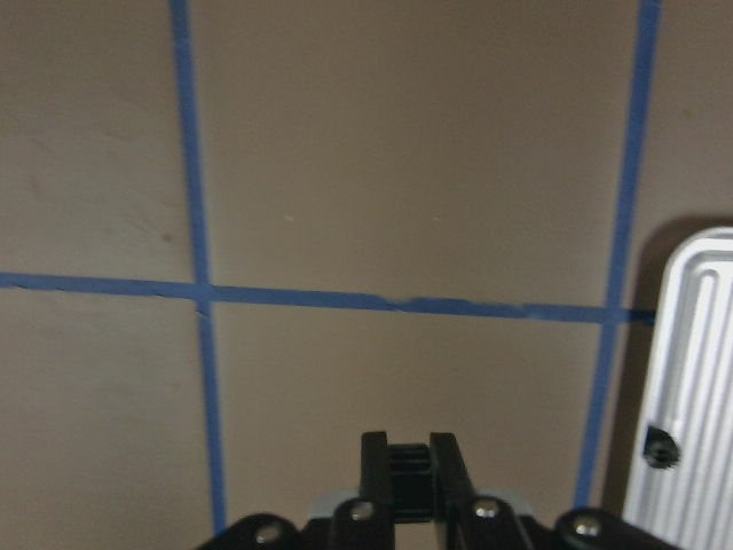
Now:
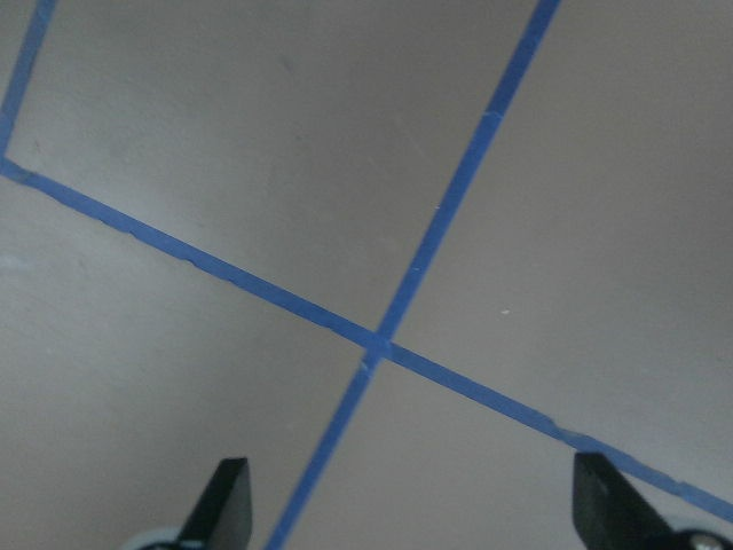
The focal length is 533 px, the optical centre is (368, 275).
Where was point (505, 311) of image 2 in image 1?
[293, 217]
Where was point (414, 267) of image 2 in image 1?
[196, 212]
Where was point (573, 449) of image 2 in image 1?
[412, 314]
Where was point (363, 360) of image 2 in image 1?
[198, 310]
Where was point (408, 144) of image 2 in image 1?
[133, 105]
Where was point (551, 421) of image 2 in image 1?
[380, 297]
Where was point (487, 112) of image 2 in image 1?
[184, 43]
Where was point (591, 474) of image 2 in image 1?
on the gripper
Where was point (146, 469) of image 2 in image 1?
[80, 467]
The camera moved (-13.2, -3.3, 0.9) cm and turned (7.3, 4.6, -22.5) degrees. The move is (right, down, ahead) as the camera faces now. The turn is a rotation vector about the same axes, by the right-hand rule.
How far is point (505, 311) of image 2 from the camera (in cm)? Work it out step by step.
Same point in image 1: (293, 217)
Lens distortion: small
Corrected for the turn = (293, 217) rotated by (-7.3, -4.6, 22.5) degrees = (266, 250)
Disparity in x = 266 − 505 = -239 px
Pixels from centre = 266 − 368 = -102 px
Depth = (focal length × move right − pixels from centre × move ahead) ÷ disparity = (533 × (-13.2) − (-102) × 0.9) ÷ (-239) = (-7035.6 − (-91.8)) ÷ (-239) = -6943.8 ÷ (-239) = 29.1 cm
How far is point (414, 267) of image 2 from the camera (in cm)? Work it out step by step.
Same point in image 1: (196, 212)
Lens distortion: small
Corrected for the turn = (196, 212) rotated by (-7.3, -4.6, 22.5) degrees = (176, 208)
Disparity in x = 176 − 414 = -238 px
Pixels from centre = 176 − 368 = -192 px
Depth = (focal length × move right − pixels from centre × move ahead) ÷ disparity = (533 × (-13.2) − (-192) × 0.9) ÷ (-238) = (-7035.6 − (-172.8)) ÷ (-238) = -6862.8 ÷ (-238) = 28.8 cm
